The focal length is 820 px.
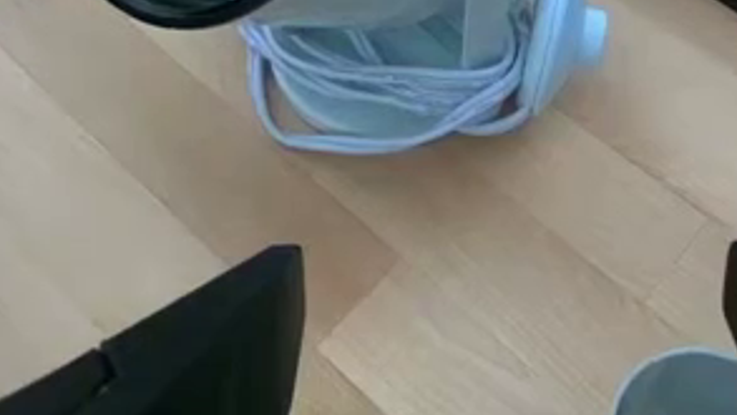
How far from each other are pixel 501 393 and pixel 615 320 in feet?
0.167

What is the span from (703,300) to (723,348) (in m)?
0.019

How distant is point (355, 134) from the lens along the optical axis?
0.326 m

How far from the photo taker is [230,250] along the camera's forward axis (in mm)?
322

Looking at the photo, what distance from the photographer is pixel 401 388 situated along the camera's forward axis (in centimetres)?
29.4

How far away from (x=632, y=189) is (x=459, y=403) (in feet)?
0.366

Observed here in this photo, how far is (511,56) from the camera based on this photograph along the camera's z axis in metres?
0.294

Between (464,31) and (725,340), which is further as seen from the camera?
(725,340)

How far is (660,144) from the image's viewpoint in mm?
331

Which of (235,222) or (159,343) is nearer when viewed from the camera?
(159,343)

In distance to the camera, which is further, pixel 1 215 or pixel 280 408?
pixel 1 215

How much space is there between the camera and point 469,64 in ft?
0.943

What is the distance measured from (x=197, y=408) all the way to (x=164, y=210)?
26.4 cm

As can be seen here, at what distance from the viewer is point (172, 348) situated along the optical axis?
0.255 feet

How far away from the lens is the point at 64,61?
36.6 cm

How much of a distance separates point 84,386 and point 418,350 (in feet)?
0.773

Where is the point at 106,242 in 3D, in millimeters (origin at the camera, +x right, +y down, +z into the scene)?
(-99, 13, 326)

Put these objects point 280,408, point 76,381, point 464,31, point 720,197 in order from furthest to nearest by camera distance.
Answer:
1. point 720,197
2. point 464,31
3. point 280,408
4. point 76,381

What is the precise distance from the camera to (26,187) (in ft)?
1.111

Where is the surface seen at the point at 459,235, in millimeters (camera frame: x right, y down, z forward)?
(36, 10, 319)

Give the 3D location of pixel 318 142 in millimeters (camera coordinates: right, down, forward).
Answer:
(-19, -27, 330)

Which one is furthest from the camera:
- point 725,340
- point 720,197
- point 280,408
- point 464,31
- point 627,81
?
point 627,81
